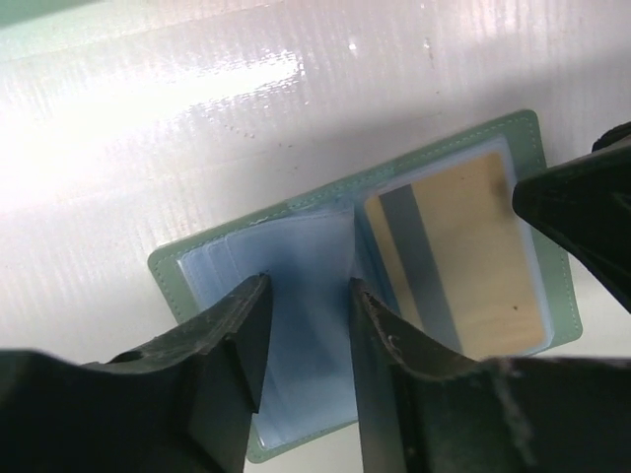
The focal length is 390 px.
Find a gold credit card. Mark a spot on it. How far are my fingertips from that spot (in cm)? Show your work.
Where the fingertips would meet: pixel (307, 282), depth ≈ 15.0 cm
Gold credit card: pixel (446, 229), depth ≈ 15.4 cm
Forward = object depth − fingertip depth = 15.4 − 15.0 = 0.4 cm
Right of the fingertips ≈ 5.5 cm
Down from the fingertips ≈ -2.1 cm
Straight-line distance = √(forward² + right² + down²) = √(0.4² + 5.5² + (-2.1)²) = 5.9 cm
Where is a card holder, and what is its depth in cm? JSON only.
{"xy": [424, 226], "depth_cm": 15.3}
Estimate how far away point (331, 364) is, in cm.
16.6
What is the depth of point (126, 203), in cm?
14.2
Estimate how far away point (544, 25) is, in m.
0.140
